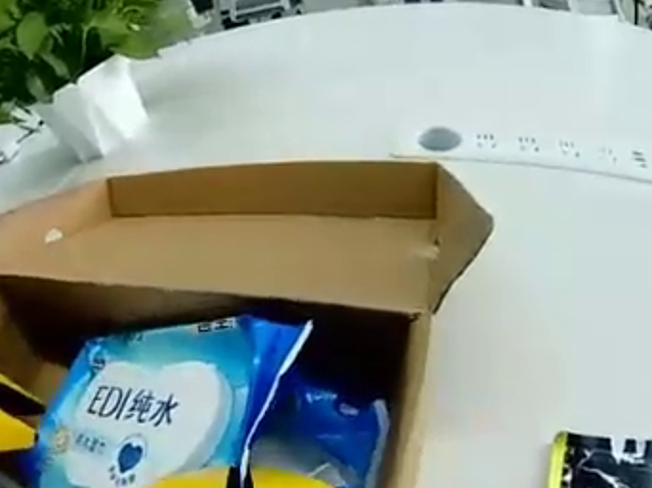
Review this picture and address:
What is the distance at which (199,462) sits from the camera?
0.395 ft

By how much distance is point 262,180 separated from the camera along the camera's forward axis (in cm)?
30.3

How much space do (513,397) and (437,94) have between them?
0.347 metres

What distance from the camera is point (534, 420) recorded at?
0.179 meters

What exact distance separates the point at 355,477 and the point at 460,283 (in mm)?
155

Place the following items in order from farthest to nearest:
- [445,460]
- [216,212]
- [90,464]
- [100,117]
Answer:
[100,117]
[216,212]
[445,460]
[90,464]

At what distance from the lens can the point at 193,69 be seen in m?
0.703

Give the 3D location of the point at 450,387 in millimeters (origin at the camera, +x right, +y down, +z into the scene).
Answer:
(71, 75, 203)

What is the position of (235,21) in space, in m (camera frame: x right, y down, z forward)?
(-0.635, -1.830, 2.860)

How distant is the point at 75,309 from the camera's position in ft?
0.672

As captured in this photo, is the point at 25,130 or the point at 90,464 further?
the point at 25,130

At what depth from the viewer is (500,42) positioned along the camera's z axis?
1.733ft

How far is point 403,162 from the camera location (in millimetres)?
271

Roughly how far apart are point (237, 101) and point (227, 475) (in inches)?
20.14

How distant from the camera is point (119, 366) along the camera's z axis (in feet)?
0.564

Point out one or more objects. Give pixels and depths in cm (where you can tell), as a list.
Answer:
- white power strip (534,149): 33.3 cm
- table (620,298)
- potted plant (77,31): 37.9 cm
- blue wipes pack (153,412): 14.2 cm
- brown cardboard shoe box (201,241): 24.7 cm

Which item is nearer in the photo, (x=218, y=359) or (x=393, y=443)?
(x=393, y=443)

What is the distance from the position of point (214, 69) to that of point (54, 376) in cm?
59.4
